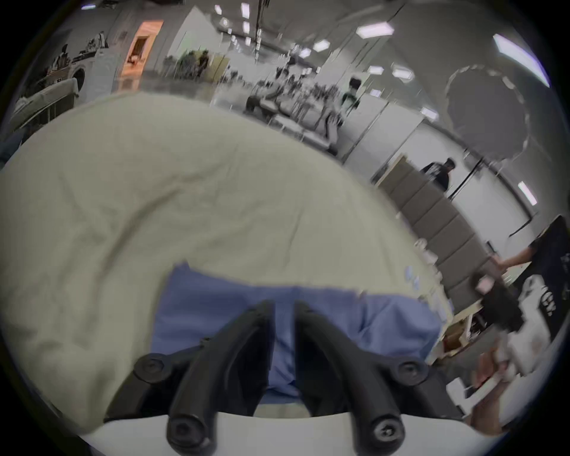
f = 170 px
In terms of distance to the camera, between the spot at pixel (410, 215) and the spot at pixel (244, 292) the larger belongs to the spot at pixel (410, 215).
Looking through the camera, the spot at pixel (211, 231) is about 21.3 centimeters away.
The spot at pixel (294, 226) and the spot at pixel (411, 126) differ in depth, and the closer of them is the spot at pixel (294, 226).
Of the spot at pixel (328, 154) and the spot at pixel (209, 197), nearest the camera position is the spot at pixel (209, 197).
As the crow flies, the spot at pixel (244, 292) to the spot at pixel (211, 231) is 9.6 centimeters.
